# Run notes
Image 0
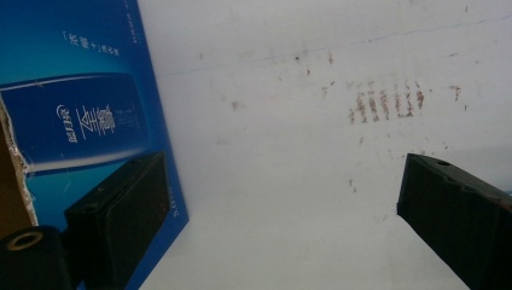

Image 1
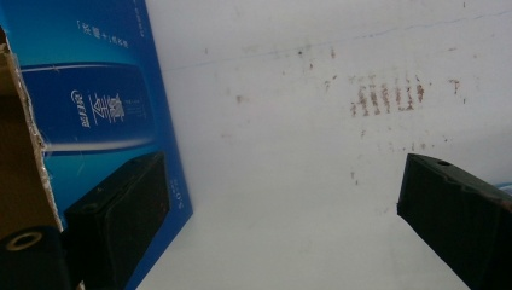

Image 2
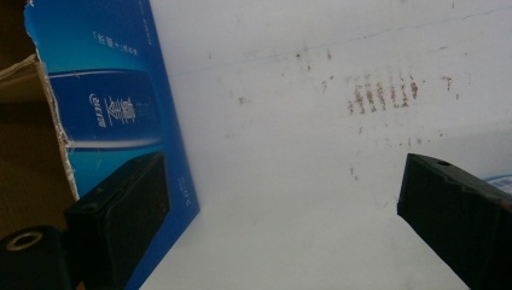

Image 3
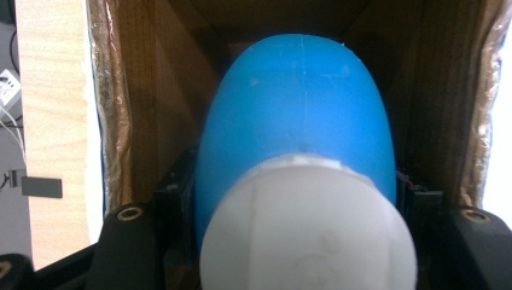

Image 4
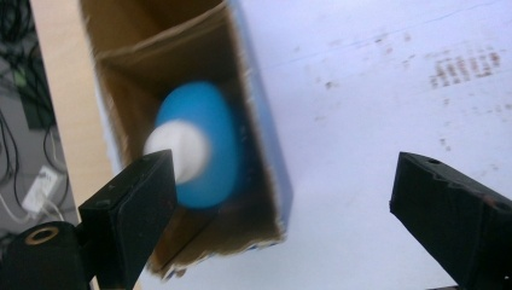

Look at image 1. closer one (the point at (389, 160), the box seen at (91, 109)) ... The box seen at (91, 109).
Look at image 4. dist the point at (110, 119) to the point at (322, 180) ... 23.1 centimetres.
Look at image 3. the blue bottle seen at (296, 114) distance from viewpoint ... 7.0 centimetres.
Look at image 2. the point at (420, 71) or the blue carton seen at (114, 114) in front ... The blue carton seen at (114, 114).
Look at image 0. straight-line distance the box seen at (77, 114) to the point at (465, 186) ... 18.4 centimetres.
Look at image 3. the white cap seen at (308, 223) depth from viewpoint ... 5.3 centimetres.
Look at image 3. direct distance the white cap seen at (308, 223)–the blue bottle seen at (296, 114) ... 2.9 centimetres.
